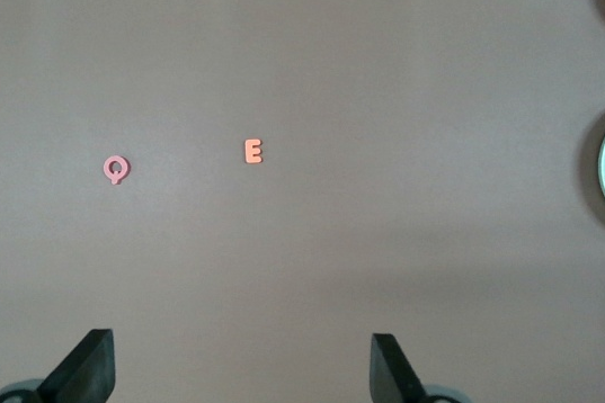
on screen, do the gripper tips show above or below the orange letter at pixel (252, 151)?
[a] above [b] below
b
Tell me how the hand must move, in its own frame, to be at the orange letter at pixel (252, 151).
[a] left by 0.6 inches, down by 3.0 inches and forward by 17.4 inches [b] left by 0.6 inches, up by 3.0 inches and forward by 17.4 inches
b
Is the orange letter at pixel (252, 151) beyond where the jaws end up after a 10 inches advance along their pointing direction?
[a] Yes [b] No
a
